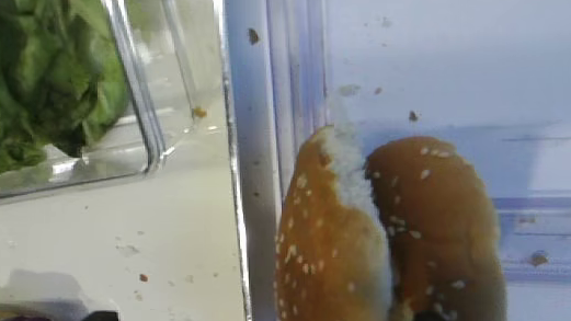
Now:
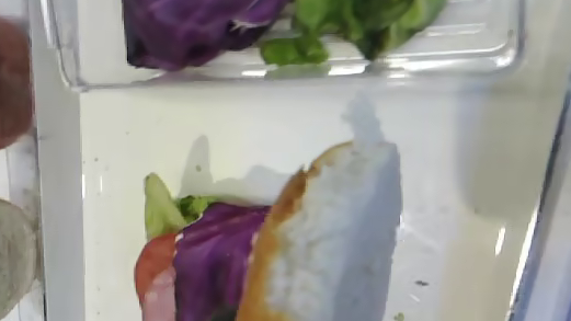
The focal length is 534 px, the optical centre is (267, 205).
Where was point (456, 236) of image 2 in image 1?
[210, 301]
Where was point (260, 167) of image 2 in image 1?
[20, 270]
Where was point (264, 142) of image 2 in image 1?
[16, 247]
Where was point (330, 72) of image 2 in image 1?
[53, 171]
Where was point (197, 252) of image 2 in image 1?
out of view
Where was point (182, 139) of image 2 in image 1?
out of view
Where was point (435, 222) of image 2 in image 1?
[189, 293]
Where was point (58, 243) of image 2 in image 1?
out of view
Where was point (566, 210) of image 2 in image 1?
hidden
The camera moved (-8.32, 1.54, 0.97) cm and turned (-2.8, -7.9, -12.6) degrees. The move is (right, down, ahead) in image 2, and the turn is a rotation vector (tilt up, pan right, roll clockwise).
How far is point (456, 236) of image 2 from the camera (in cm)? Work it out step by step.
Same point in image 1: (210, 301)
Lens distortion: small
Without the rotation = (210, 301) rotated by (2.8, 7.9, 12.6) degrees = (267, 267)
Shift in x = 267 - 456 = -189 px
Pixels from centre = 267 - 267 = 0 px
Depth = (focal length * move right - pixels from centre * move ahead) / shift = (534 * (-8.32) - 0 * 0.97) / (-189) = (-4442.88 - 0) / (-189) = -4442.88 / (-189) = 23.5 cm
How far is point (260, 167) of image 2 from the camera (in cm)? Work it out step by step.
Same point in image 1: (20, 270)
Lens distortion: small
Without the rotation = (20, 270) rotated by (2.8, 7.9, 12.6) degrees = (100, 197)
Shift in x = 100 - 260 = -160 px
Pixels from centre = 100 - 267 = -167 px
Depth = (focal length * move right - pixels from centre * move ahead) / shift = (534 * (-8.32) - (-167) * 0.97) / (-160) = (-4442.88 - (-161.99)) / (-160) = -4280.89 / (-160) = 26.8 cm
